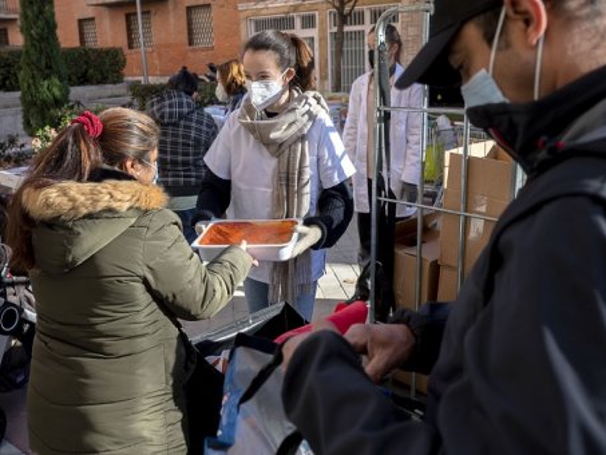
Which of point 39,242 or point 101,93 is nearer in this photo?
point 39,242

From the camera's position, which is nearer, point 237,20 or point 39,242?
point 39,242

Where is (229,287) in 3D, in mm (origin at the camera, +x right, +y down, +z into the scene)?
(-269, 219, 2431)

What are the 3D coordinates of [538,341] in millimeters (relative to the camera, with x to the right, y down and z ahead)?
(267, 130, 724)

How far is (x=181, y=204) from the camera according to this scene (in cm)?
443

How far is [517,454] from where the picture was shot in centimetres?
75

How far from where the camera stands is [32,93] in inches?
417

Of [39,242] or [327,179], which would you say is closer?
[39,242]

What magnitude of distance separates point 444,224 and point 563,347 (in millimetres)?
1943

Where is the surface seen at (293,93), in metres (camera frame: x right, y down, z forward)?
(-0.04, -0.64, 3.10)

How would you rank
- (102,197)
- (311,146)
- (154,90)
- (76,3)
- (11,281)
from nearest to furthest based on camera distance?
(102,197)
(311,146)
(11,281)
(154,90)
(76,3)

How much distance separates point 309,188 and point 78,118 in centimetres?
110

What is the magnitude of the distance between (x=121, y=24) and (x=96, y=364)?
27769 mm

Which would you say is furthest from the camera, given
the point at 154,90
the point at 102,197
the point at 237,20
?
the point at 237,20

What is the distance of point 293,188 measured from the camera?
2995 millimetres

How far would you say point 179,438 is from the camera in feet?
7.91

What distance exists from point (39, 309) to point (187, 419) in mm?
659

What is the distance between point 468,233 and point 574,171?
1.80 m

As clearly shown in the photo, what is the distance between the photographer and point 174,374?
237 cm

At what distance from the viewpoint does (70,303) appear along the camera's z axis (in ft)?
7.16

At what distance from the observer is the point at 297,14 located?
797 inches

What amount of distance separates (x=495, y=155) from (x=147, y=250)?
149 centimetres

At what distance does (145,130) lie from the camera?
2.44 m
